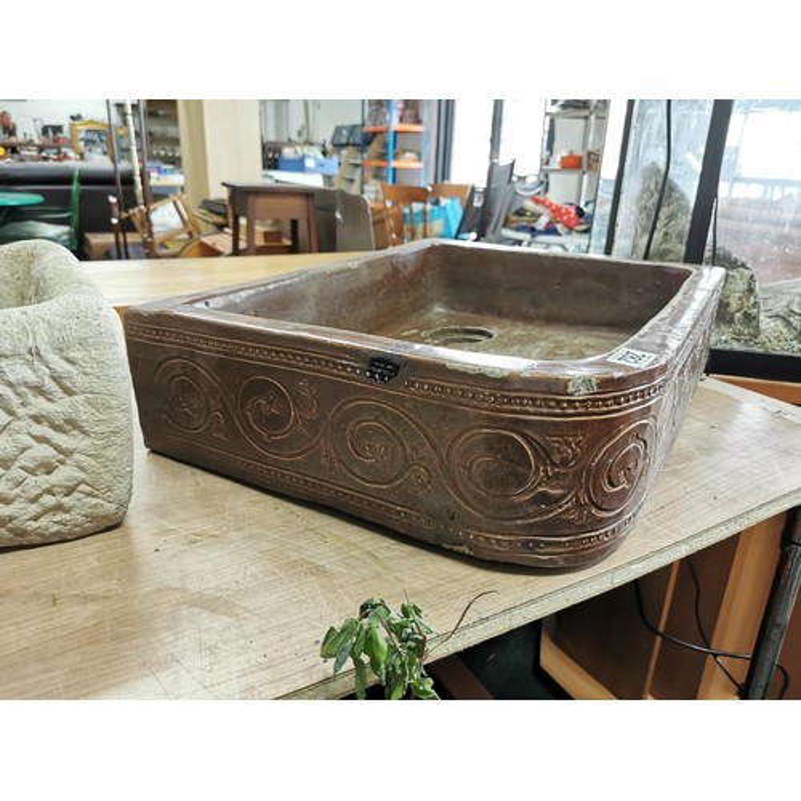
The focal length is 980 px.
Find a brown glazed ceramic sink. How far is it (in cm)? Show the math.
Position in the image: (438, 390)
Edges: (135, 380), (688, 394)
Span in the image = sqrt((688 - 135)**2 + (394 - 380)**2) = 553 px
Actual span ~ 57.0 cm
Depth = focal length * actual span / span in the image = 980 * 57.0 / 553 = 101.0 cm
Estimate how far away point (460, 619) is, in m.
0.927
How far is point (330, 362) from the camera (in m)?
0.987
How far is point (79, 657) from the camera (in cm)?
88.6
